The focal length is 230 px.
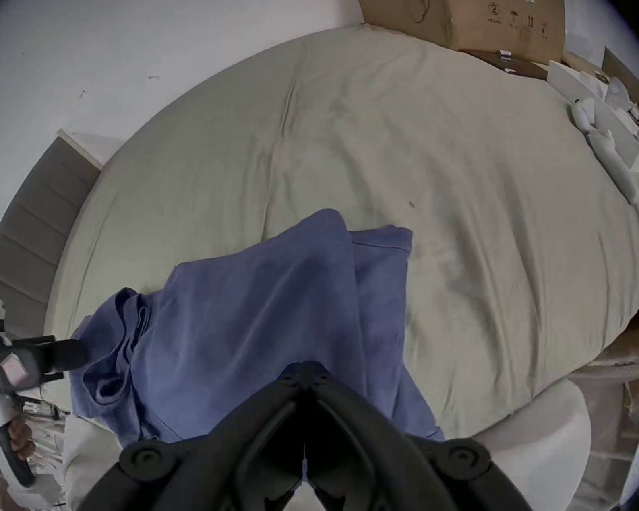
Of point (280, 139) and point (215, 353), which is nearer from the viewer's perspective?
point (215, 353)

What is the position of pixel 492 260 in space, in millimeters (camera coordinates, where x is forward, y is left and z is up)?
(143, -131, -2)

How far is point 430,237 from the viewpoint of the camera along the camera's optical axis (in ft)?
0.540

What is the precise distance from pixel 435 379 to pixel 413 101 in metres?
0.316

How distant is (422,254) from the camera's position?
0.161 meters

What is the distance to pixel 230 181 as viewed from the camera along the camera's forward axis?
0.261m

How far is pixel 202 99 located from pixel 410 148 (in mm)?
651

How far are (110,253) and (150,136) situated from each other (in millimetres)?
505

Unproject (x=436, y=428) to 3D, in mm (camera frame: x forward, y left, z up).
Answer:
(108, -79, -110)

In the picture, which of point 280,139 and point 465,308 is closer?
point 465,308

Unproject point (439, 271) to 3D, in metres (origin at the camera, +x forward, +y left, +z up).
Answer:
(0.152, -0.087, -0.010)

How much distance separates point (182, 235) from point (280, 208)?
5.26 inches

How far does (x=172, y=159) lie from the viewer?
37.0 centimetres

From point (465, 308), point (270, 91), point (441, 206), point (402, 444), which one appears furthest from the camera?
point (270, 91)

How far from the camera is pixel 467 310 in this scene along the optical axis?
135 millimetres

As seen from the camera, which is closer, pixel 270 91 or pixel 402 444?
pixel 402 444

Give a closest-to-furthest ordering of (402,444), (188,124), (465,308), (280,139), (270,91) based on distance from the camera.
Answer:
(402,444), (465,308), (280,139), (270,91), (188,124)

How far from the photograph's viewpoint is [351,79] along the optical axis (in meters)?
0.313

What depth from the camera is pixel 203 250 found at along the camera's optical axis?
22.1cm

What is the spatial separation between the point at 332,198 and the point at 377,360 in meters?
0.140

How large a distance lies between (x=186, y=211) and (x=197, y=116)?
0.361 metres

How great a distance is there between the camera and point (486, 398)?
0.348 feet

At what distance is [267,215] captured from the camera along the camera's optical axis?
215 millimetres
